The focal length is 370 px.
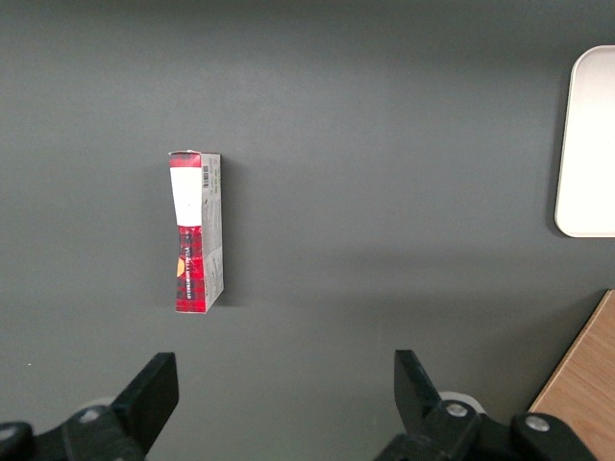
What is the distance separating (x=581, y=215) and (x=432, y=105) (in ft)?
0.910

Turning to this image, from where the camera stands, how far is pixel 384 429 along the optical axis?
630 mm

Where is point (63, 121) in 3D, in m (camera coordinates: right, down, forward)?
(-0.345, -0.160, 0.519)

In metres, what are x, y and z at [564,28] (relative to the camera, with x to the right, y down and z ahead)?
(0.342, -0.279, 0.500)

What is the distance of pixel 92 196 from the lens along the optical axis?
539 millimetres

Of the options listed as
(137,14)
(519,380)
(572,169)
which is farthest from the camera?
(519,380)

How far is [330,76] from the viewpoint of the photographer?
51.0cm

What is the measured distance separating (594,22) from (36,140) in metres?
0.782

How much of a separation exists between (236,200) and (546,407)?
22.45 inches

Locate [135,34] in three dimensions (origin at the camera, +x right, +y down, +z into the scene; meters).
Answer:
(-0.236, -0.272, 0.499)

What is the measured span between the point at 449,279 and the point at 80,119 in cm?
58.3

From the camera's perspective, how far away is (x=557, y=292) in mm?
570

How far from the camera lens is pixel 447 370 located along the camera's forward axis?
59.9 cm

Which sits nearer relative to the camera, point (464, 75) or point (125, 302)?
point (464, 75)

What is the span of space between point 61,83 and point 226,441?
0.600m

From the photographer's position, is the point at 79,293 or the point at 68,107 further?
the point at 79,293

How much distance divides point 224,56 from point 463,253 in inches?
17.46

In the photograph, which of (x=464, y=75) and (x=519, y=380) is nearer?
(x=464, y=75)

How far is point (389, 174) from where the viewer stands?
0.537m

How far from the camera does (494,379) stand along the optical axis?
0.601m

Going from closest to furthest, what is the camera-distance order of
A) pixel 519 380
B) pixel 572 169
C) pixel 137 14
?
pixel 137 14 → pixel 572 169 → pixel 519 380

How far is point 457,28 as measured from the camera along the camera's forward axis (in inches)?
19.67

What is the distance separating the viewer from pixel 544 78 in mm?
511
